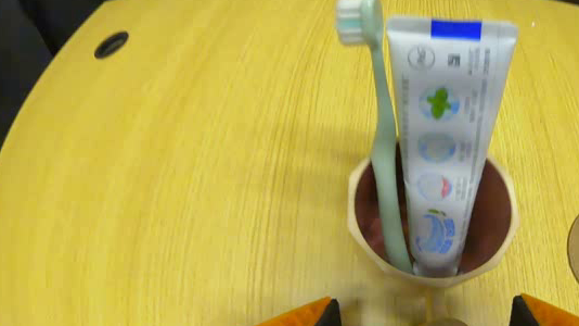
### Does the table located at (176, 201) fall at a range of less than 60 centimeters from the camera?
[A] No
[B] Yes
B

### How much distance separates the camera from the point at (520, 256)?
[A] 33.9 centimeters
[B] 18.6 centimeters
B

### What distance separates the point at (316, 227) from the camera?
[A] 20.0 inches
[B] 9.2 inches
B

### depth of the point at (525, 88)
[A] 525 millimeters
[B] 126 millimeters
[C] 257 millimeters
C

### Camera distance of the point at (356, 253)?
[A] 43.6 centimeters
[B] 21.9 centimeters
B

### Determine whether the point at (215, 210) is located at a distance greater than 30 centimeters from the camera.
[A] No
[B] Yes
A

